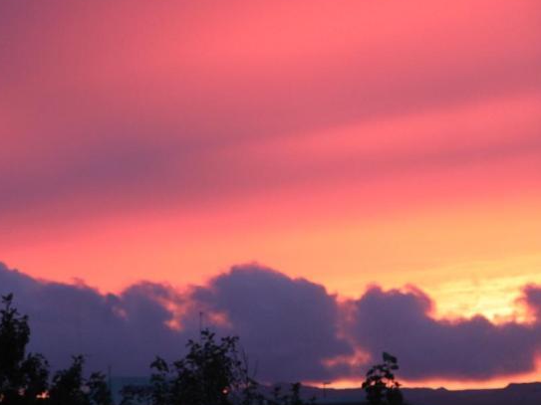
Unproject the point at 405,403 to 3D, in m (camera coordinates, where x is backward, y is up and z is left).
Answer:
(-41.16, -6.70, -4.47)

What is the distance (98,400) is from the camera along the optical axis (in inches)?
1107

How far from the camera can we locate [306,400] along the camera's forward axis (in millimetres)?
28647

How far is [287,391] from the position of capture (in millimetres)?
28968

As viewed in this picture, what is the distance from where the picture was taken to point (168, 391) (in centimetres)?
2835

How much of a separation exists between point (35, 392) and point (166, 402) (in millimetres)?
2982

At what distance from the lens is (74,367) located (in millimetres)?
28208

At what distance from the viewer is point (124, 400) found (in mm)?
29252

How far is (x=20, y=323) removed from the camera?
28.3 meters

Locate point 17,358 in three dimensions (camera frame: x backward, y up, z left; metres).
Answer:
(-27.85, -3.47, 5.60)

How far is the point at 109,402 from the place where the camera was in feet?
92.7

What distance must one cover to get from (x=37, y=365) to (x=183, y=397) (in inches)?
131

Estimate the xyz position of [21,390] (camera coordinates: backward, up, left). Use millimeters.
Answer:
(-27260, -4093, 5402)

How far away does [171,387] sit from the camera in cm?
2833
